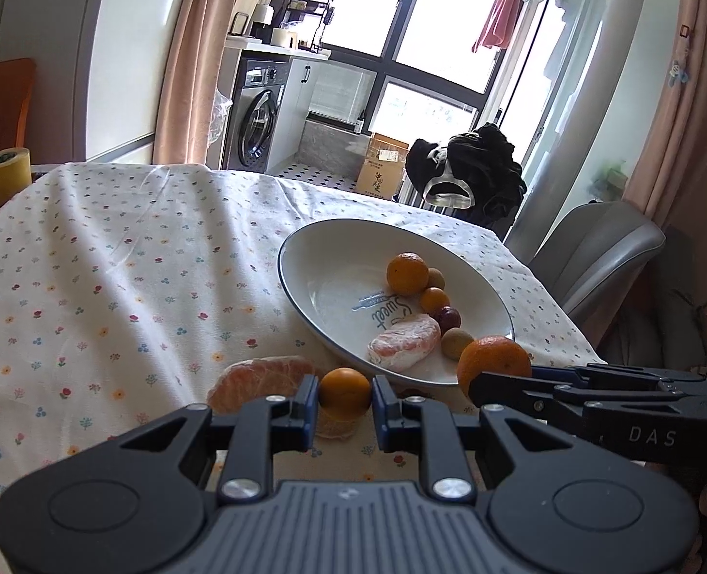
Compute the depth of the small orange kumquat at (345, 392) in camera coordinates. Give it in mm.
Roughly 134 millimetres from the viewpoint.
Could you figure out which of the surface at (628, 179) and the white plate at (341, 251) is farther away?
It would be the surface at (628, 179).
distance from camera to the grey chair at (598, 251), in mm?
That's 978 millimetres.
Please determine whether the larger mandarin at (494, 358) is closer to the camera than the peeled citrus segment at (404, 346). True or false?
True
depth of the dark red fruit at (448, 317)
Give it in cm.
I'd say 29.8 centimetres.
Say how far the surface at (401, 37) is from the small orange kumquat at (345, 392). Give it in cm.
That's roughly 285.3 centimetres.
